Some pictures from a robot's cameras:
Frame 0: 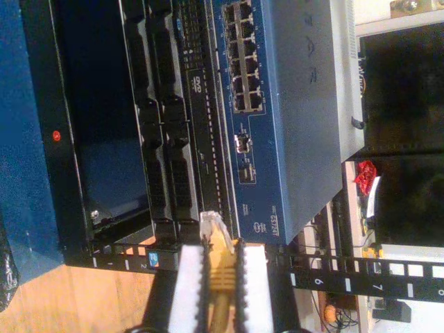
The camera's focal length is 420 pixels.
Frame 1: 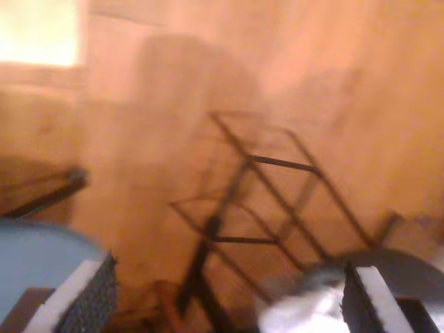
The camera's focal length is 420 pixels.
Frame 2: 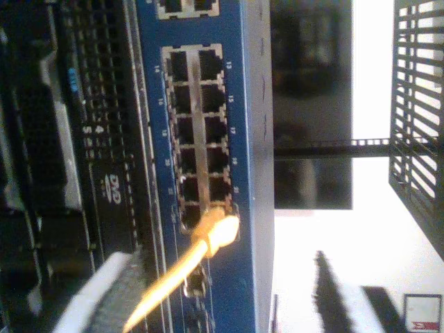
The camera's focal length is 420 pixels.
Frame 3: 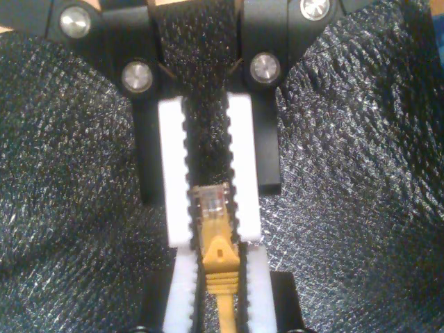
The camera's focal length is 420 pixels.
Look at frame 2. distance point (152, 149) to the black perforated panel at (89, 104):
3 cm.
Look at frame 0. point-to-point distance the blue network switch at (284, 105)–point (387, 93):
234 cm.
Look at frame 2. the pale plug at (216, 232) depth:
17 cm.
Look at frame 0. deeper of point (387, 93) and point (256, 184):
Point (387, 93).
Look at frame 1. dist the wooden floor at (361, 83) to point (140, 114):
33 cm.
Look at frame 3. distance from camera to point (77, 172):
44 cm.
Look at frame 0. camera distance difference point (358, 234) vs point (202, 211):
201 cm.
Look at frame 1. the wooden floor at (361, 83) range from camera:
63 cm.
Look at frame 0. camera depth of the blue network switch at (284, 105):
36 cm.
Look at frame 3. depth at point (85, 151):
43 cm.
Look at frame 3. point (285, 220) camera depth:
43 cm.
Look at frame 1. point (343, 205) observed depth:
81 cm.
